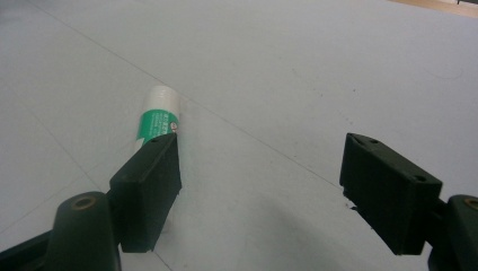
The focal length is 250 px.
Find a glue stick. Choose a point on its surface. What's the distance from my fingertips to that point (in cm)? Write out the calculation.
Where the fingertips would meet: pixel (257, 149), depth ≈ 11.2 cm
Glue stick: pixel (160, 115), depth ≈ 15.6 cm
Forward = object depth - fingertip depth = 15.6 - 11.2 = 4.4 cm
Right of the fingertips ≈ -5.8 cm
Down from the fingertips ≈ -1.9 cm
Distance = √(forward² + right² + down²) = √(4.4² + (-5.8)² + (-1.9)²) = 7.5 cm
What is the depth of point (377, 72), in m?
0.223
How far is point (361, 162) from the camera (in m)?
0.086
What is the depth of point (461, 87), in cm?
20.7
